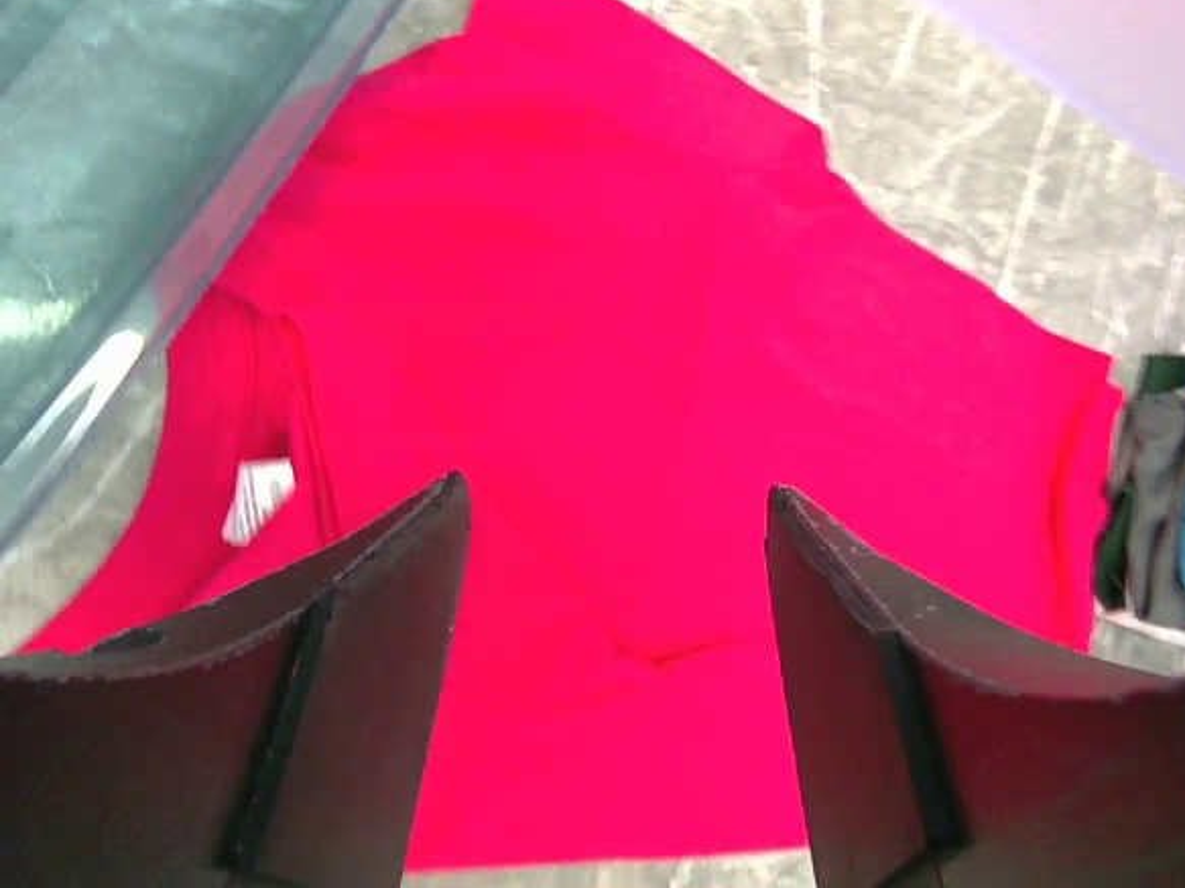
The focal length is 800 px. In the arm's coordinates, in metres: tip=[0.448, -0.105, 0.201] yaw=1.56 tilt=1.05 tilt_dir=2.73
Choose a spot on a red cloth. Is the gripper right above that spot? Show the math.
Red cloth: pixel (562, 269)
Where the gripper would land: (364, 466)
Gap right in the image ~ 0.081 m
Gap up in the image ~ 0.085 m
Image right, in the arm's axes = (cos(yaw), sin(yaw)) = (cos(1.56), sin(1.56)) = (0.011, 1.000)
Image up, in the arm's axes = (-sin(yaw), cos(yaw)) = (-1.000, 0.011)
Move = gap right * image right + gap up * image up = 0.081 * (0.011, 1.000) + 0.085 * (-1.000, 0.011) = (-0.084, 0.082) m
Target = tip + move = (0.448, -0.105) + (-0.084, 0.082) = (0.364, -0.023) m
Distance to move = sqrt((-0.084)**2 + 0.082**2) = 0.117 m
Lined up (within 0.02 m)? 0.117 >= 0.02, so no
